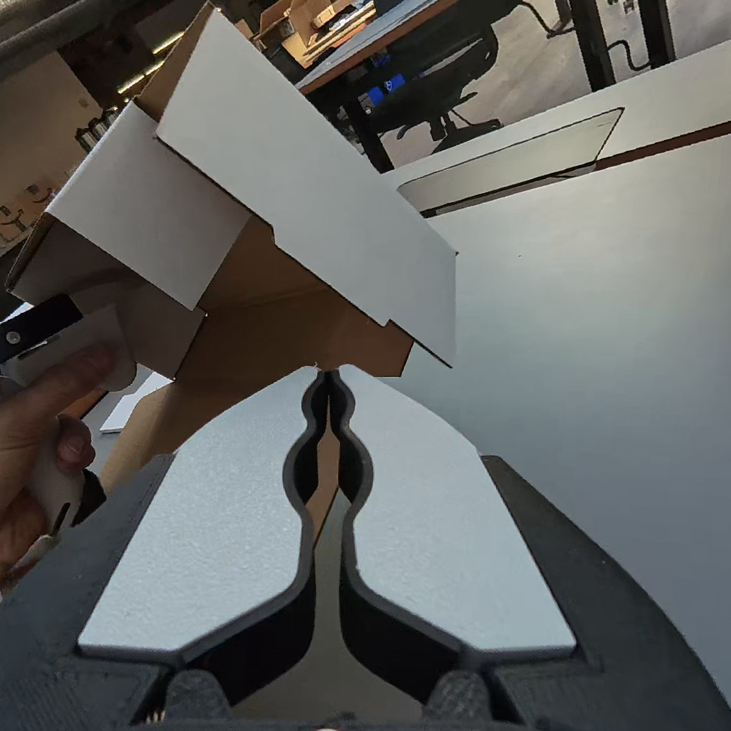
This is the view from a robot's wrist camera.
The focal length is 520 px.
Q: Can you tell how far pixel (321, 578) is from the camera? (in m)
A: 0.247 meters
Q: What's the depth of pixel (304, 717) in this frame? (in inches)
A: 7.8 inches
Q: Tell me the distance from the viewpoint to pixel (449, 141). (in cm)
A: 257.2 centimeters
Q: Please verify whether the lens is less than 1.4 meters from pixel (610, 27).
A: no
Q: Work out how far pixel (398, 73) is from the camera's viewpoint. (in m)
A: 2.012 meters
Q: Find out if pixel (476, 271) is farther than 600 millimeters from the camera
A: no
